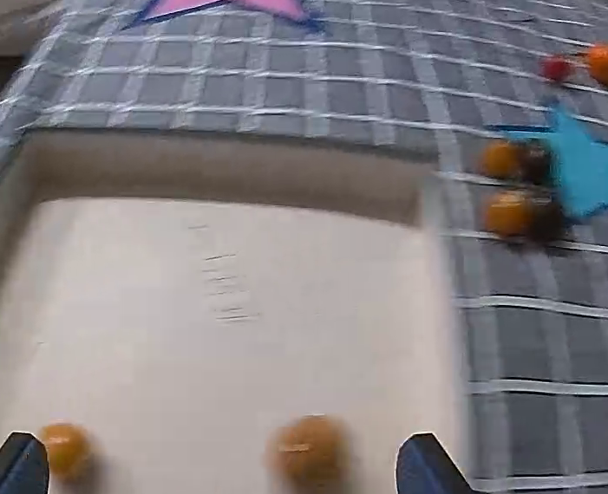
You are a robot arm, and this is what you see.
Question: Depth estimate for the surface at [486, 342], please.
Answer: It's about 9.1 in away.

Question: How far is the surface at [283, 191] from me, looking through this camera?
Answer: Looks like 10.6 in.

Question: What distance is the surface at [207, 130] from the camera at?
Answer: Looks like 9.9 in.

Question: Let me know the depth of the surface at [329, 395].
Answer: It's roughly 8.1 in from the lens.

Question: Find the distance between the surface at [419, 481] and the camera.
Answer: The depth is 4.0 in.

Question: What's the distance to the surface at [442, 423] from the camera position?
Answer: Somewhere near 8.0 in.

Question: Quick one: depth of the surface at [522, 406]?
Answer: I'd say 8.4 in.

